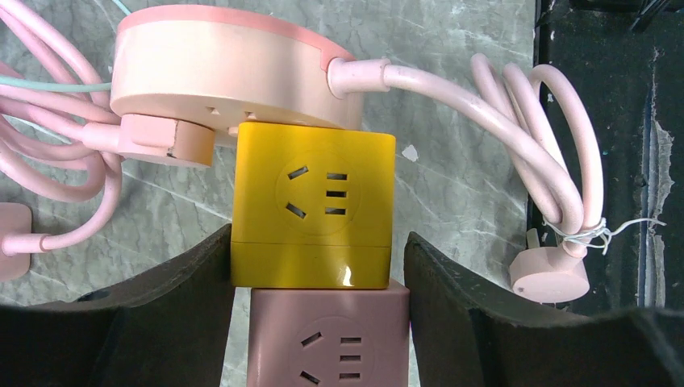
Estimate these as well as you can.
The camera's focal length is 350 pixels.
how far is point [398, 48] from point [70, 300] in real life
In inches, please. 9.5 inches
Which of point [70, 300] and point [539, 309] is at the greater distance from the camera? point [70, 300]
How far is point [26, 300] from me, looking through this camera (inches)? 7.7 inches
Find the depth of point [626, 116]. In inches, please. 8.2 inches
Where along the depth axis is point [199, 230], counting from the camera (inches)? 7.9 inches
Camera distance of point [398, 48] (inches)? 8.2 inches
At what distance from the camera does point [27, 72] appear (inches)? 7.8 inches
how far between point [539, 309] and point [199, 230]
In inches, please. 7.0 inches
